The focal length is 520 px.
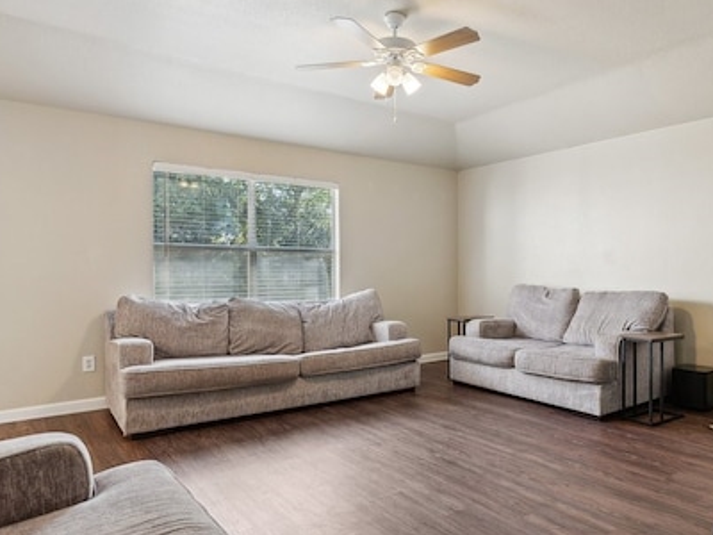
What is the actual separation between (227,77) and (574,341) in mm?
3828

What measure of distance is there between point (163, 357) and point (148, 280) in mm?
818

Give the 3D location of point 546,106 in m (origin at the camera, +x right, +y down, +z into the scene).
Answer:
(1.82, -1.53, 4.81)

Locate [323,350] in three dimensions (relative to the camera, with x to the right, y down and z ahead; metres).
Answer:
(-0.28, 0.79, 4.98)

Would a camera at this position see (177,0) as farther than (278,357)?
No

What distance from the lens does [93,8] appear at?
352 centimetres

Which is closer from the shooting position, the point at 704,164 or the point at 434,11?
the point at 434,11

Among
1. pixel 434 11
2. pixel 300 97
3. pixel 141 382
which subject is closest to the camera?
pixel 434 11

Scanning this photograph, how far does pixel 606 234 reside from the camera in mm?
4943

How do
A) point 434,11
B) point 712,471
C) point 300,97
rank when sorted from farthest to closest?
point 300,97 → point 434,11 → point 712,471

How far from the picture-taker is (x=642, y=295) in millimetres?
4271

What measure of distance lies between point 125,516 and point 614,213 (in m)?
4.80

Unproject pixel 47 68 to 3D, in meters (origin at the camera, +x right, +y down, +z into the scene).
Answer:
(-2.14, -1.39, 4.19)

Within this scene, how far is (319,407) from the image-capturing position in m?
4.55

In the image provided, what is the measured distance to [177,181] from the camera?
5174 mm

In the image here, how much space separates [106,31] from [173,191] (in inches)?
61.5

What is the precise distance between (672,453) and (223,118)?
452 cm

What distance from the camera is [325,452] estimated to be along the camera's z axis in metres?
3.37

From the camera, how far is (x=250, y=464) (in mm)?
3238

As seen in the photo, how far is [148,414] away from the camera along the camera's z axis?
3.91 m

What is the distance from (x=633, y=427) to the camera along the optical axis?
139 inches

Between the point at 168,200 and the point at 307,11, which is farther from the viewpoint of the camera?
the point at 168,200

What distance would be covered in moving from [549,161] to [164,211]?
12.9 ft
